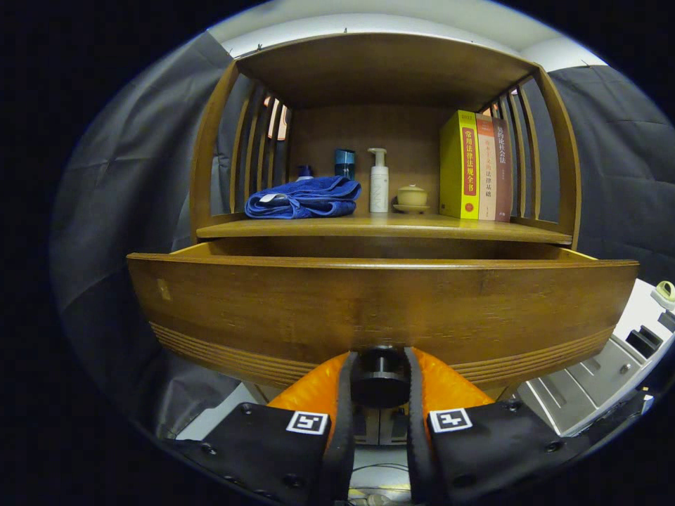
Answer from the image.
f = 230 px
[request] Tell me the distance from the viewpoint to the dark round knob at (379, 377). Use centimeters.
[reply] Roughly 10.6 cm.
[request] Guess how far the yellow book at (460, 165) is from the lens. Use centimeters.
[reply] Roughly 43.7 cm.
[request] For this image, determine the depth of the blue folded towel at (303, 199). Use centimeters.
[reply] Roughly 39.3 cm.
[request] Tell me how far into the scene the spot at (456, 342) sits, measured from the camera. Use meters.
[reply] Roughly 0.131 m.
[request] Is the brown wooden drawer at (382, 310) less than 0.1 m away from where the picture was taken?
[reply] No.
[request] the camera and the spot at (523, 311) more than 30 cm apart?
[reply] No.
